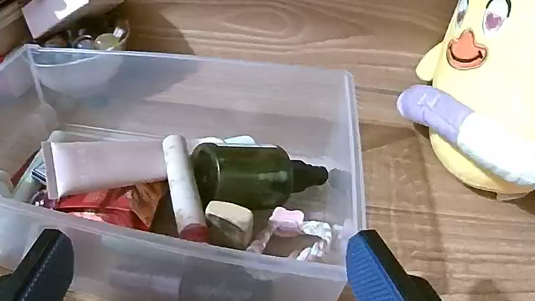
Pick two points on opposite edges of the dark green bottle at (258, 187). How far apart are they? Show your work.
Real size ~ 3.7 cm
Opposite edges: (258, 210), (260, 146)
Apparent size = sqrt((260 - 258)**2 + (210 - 146)**2) = 64 px
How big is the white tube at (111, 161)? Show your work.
Real size ~ 7.3 cm
Opposite edges: (45, 170), (163, 155)
Apparent size = sqrt((163 - 45)**2 + (170 - 155)**2) = 119 px
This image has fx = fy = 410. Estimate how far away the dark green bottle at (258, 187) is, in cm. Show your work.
Distance from the camera = focal length * real size / apparent size = 410 * 3.7 / 64 = 23.7 cm
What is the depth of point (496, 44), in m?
0.204
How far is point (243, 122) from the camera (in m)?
0.306
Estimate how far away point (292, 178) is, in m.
0.253
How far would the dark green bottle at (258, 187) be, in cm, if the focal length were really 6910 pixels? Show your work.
Distance from the camera = focal length * real size / apparent size = 6910 * 3.7 / 64 = 399.5 cm
